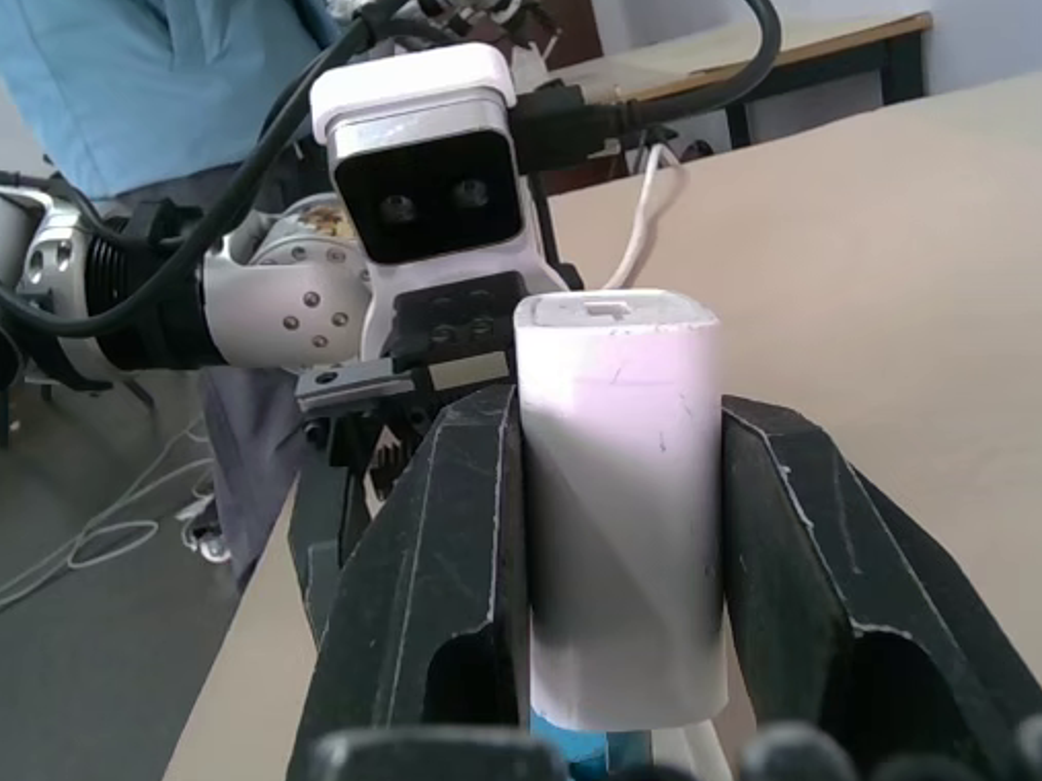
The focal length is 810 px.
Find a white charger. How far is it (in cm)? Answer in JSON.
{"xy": [621, 401], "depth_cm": 8.0}
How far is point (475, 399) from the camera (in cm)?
8.8
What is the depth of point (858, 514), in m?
0.07
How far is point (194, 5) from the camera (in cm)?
81.5
